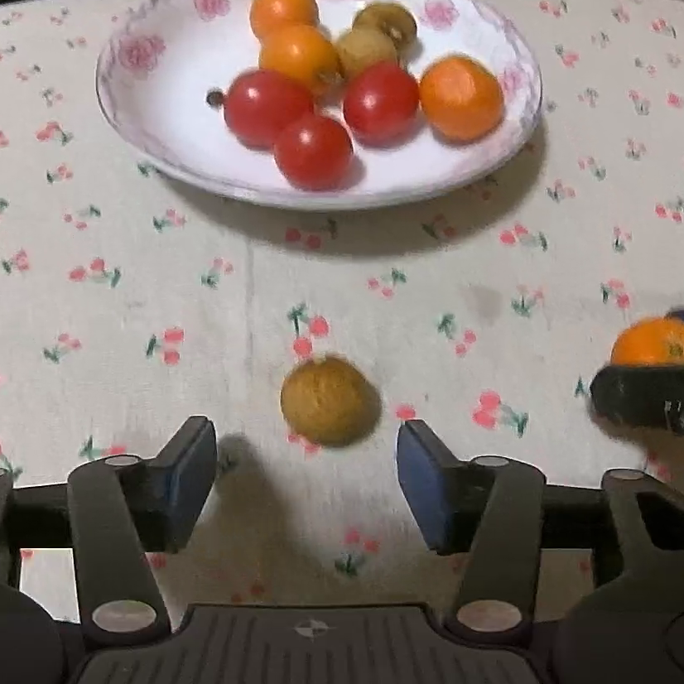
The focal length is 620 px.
Seen from the camera, the small brown longan lies at a depth of 16.9 cm.
The estimated width of the small brown longan is 2.7 cm.
From the viewpoint of this photo, the glossy white plate is 25.3 cm away.
